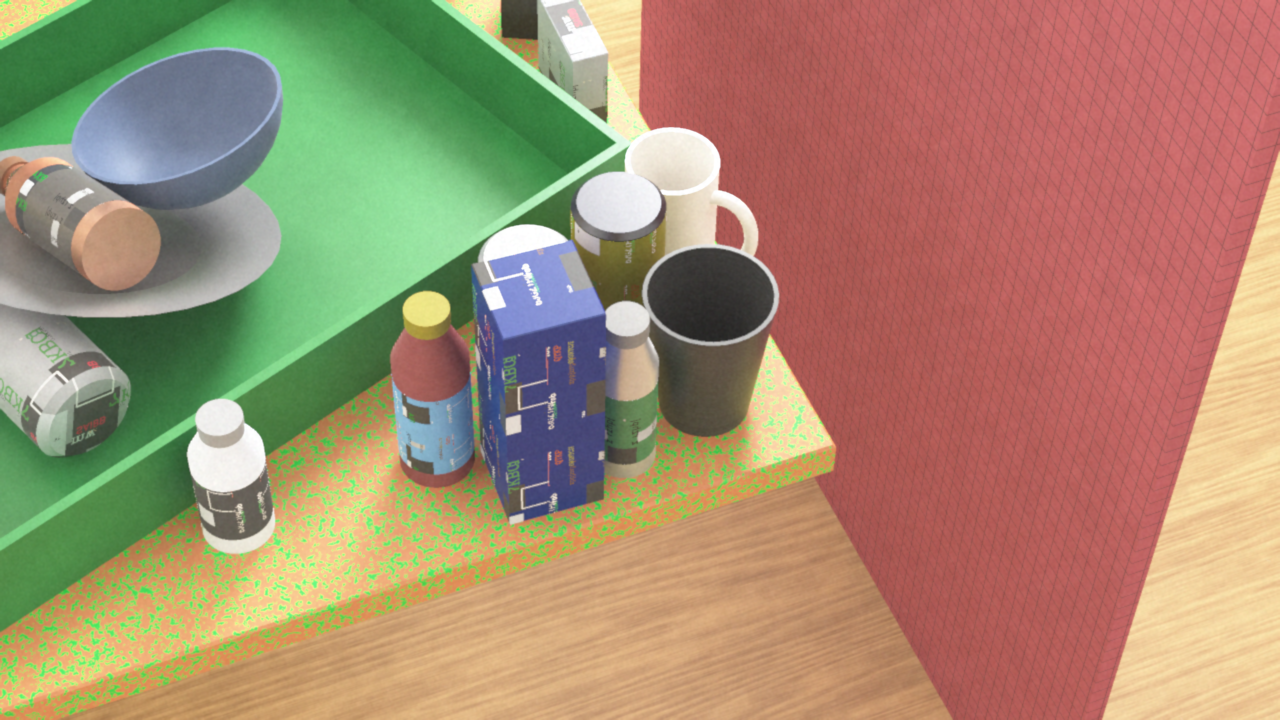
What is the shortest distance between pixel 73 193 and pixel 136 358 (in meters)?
0.135

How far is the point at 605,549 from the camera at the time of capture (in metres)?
2.567

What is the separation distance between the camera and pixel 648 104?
2.822 m

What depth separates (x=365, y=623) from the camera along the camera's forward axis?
2.500 meters

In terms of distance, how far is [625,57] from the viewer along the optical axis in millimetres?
3071

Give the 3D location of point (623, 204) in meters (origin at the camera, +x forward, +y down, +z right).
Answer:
(1.639, -0.107, -0.011)

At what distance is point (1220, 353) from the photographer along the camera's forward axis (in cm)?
276.4

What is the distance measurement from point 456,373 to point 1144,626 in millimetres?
1193

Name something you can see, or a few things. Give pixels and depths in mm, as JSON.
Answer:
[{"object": "box", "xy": [573, 54], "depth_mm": 1800}, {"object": "cup", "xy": [708, 312], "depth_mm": 1666}]

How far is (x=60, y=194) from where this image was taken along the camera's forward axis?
1631mm

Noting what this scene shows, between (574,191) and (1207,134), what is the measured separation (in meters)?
0.446

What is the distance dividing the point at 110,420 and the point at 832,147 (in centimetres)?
90.0

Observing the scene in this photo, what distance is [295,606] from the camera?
5.136ft

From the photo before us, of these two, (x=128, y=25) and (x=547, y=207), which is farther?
(x=128, y=25)

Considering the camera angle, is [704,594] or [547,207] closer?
[547,207]

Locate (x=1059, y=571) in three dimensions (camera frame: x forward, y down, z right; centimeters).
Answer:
(207.9, 18.4, 36.5)

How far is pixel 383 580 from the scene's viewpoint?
62.21 inches

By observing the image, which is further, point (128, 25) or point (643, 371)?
point (128, 25)
